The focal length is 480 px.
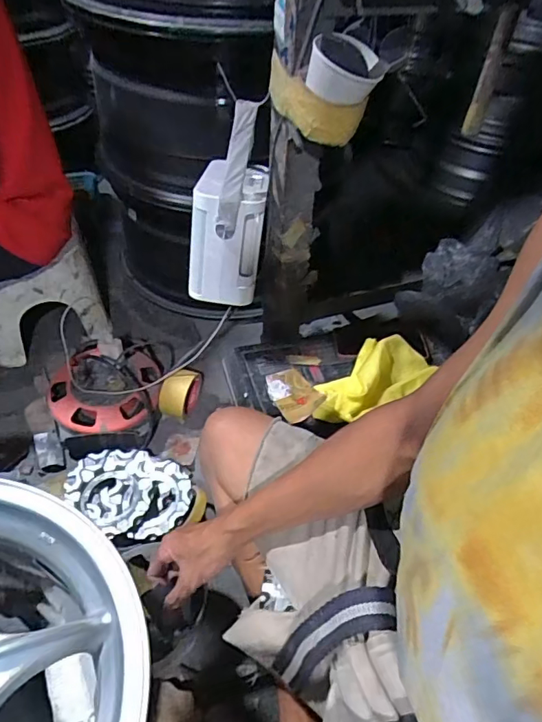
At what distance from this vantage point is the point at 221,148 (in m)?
0.859

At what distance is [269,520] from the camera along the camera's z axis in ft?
1.718

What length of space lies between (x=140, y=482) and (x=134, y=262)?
1.793 ft

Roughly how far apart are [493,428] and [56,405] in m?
0.765

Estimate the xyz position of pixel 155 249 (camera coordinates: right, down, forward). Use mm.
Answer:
(-256, -245, 1061)

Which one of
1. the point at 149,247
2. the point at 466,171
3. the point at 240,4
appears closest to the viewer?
the point at 240,4

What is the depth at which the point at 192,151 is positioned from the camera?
33.46 inches

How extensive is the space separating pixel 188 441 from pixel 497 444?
0.712 meters

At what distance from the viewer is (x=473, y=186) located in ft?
4.072

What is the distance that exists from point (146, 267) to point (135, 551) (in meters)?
0.651

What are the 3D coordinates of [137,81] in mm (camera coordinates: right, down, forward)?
(-216, -455, 783)

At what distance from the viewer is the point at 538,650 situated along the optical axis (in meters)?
0.219

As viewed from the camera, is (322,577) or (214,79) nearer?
(322,577)

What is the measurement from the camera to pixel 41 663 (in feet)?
1.345

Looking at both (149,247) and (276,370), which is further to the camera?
(149,247)

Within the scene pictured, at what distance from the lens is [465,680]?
0.811 feet

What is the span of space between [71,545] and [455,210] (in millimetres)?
1203

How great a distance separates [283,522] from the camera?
0.523 meters

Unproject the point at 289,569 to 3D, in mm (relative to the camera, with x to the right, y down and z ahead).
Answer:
(20, 224, 519)

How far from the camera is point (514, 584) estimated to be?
0.787 ft

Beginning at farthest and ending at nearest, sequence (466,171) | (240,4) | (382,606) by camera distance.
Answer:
1. (466,171)
2. (240,4)
3. (382,606)

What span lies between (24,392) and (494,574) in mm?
937

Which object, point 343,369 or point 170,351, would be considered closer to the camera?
point 343,369
